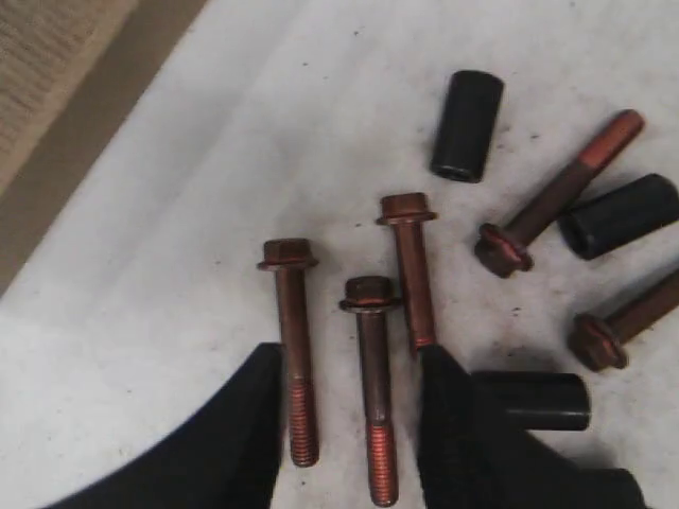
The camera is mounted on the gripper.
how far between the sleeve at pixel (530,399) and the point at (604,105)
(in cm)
The distance is about 10.2 cm.
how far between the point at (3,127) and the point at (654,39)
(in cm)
The distance is about 22.3 cm.
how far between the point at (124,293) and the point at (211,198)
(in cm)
The distance is about 4.3 cm.
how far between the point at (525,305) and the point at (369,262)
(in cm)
The distance is about 5.5 cm.
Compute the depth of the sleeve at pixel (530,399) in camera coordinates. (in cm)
It's about 16.5 cm away.
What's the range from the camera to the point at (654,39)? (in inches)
Maybe 7.2 in.
